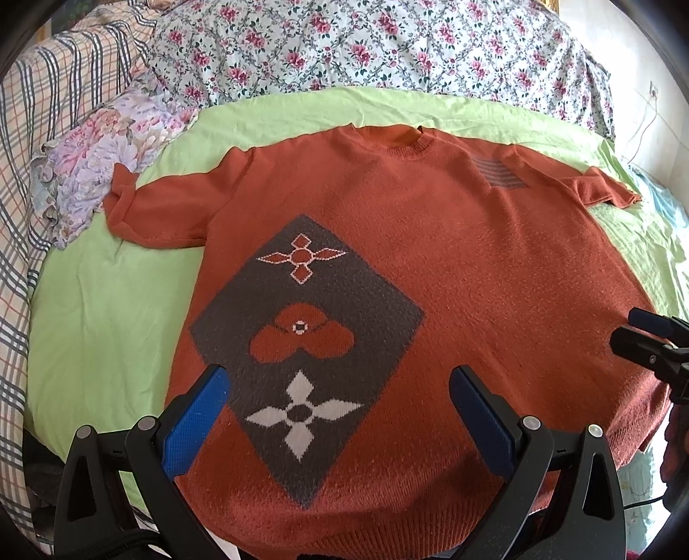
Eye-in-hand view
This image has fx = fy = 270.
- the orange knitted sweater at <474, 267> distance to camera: 22.5 centimetres
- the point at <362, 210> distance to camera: 27.7 centimetres
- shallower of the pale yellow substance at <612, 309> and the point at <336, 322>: no pale yellow substance in view
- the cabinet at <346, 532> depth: not found
